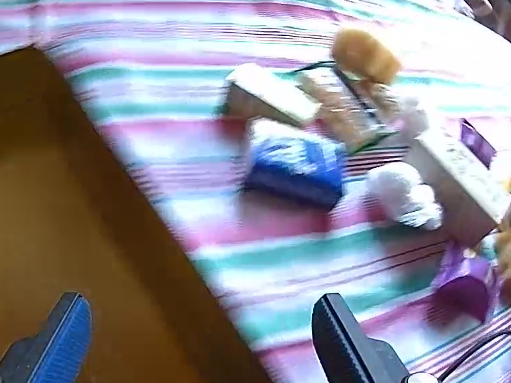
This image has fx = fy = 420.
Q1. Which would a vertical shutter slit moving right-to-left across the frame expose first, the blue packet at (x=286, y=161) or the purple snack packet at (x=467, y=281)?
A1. the purple snack packet

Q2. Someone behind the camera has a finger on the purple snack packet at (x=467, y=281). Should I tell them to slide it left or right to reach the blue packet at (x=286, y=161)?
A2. left

